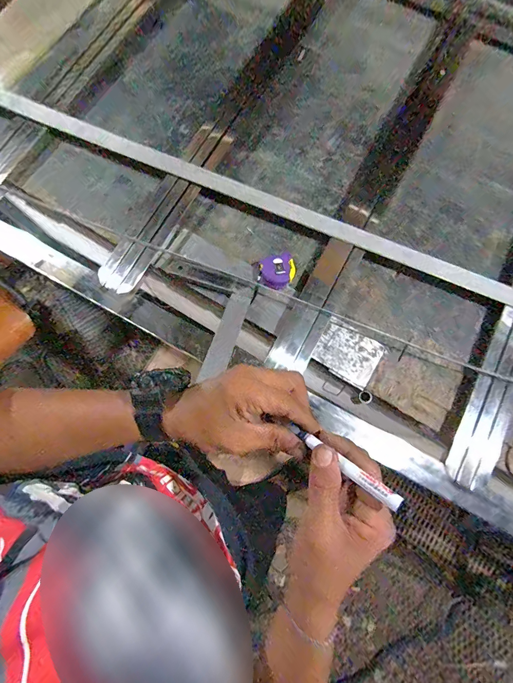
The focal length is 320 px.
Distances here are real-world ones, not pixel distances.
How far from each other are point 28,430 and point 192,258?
48.0 centimetres

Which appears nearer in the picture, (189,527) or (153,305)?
(189,527)

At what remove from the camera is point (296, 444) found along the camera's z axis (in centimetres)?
27.9

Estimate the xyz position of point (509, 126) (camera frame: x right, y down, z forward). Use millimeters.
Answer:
(626, -532, 791)

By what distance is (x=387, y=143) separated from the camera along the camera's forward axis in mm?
788

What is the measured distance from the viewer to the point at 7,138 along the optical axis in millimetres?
729

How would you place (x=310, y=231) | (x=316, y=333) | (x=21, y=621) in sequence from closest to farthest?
(x=21, y=621)
(x=316, y=333)
(x=310, y=231)

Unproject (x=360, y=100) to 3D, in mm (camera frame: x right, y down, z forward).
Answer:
(270, -627, 834)

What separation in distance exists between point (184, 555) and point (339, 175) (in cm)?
80.0

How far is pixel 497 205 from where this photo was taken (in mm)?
756

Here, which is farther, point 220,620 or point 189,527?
point 189,527

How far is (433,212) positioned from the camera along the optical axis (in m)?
0.76

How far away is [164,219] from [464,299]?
670 millimetres

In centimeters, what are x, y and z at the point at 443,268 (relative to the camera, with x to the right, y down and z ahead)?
(39.8, -15.5, 68.1)

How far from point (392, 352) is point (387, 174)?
43.0 cm

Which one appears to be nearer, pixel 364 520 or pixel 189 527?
pixel 364 520

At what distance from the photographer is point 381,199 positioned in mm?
740

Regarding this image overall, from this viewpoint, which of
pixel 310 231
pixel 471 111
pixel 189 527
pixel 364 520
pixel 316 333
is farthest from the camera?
pixel 471 111

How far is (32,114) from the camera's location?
76.2cm

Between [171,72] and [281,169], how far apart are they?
1.297 ft

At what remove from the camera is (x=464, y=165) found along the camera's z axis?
0.78m

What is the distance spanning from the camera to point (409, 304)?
0.69 m

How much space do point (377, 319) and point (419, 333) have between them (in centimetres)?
9.3
